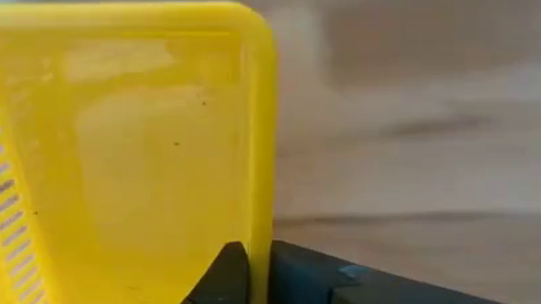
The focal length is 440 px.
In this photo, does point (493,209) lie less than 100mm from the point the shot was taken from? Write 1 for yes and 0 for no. 0
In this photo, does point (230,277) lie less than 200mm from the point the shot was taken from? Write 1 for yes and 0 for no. 1
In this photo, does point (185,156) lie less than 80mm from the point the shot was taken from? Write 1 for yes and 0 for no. 0
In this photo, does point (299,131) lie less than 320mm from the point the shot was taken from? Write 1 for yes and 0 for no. 1
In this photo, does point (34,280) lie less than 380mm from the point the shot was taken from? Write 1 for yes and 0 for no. 1
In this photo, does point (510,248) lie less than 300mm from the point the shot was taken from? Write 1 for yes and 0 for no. 1
